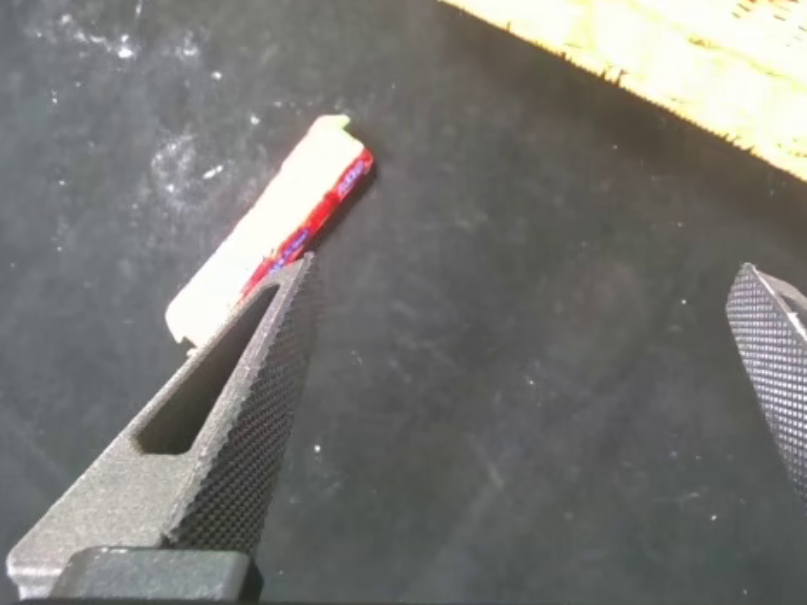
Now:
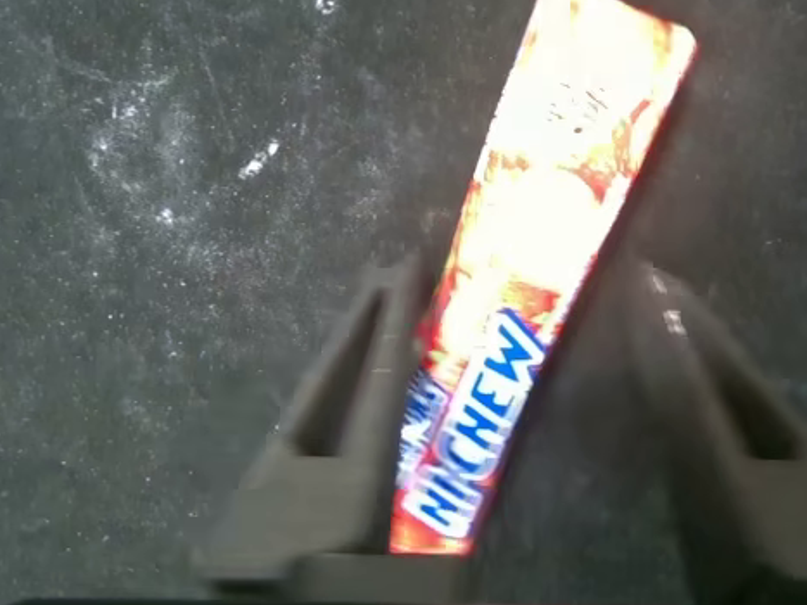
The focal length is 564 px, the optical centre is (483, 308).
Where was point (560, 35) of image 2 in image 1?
[311, 134]
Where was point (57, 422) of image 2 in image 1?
[92, 267]
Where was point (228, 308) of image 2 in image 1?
[180, 229]
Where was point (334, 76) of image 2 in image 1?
[250, 146]
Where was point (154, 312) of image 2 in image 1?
[150, 225]
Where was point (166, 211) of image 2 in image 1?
[171, 185]
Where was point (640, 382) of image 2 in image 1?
[336, 293]
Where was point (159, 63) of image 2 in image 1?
[191, 131]
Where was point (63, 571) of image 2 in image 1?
[60, 341]
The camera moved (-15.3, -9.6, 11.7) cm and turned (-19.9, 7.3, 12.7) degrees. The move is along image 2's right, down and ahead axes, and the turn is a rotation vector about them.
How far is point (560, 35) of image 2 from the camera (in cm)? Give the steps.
In image 1: (311, 134)
Lens distortion: small
Corrected for the turn = (311, 134) rotated by (19.9, -7.3, -12.7) degrees = (118, -69)
Shift in x = 118 - 560 = -442 px
Pixels from centre = 118 - 483 = -365 px
Depth = (focal length * move right - pixels from centre * move ahead) / shift = (564 * (-15.3) - (-365) * 11.7) / (-442) = (-8629.2 - (-4270.5)) / (-442) = -4358.7 / (-442) = 9.9 cm
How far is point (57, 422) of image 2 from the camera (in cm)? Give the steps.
In image 1: (92, 267)
Lens distortion: small
Corrected for the turn = (92, 267) rotated by (19.9, -7.3, -12.7) degrees = (-80, 158)
Shift in y = 158 - 422 = -264 px
Pixels from centre = 158 - 308 = -150 px
Depth = (focal length * move down - pixels from centre * move ahead) / shift = (564 * (-9.6) - (-150) * 11.7) / (-264) = (-5414.4 - (-1755)) / (-264) = -3659.4 / (-264) = 13.9 cm
